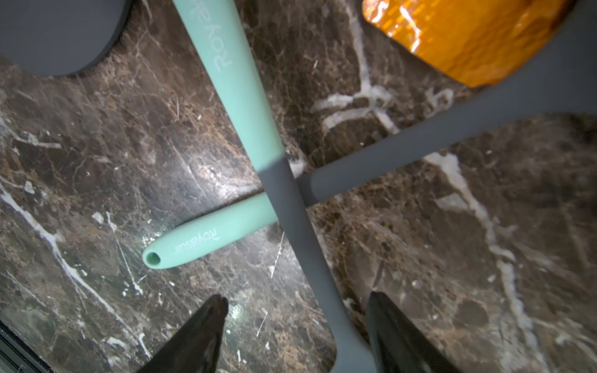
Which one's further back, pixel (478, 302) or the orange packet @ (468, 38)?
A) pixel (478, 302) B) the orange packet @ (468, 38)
A) pixel (478, 302)
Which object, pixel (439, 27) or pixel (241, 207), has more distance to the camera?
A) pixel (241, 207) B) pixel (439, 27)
A) pixel (241, 207)
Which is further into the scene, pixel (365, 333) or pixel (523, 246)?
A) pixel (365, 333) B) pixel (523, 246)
A) pixel (365, 333)
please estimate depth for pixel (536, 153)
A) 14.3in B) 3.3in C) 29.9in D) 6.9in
B) 3.3in
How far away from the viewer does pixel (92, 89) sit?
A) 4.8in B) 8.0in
A) 4.8in
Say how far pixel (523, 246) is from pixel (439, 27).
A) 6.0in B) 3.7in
B) 3.7in
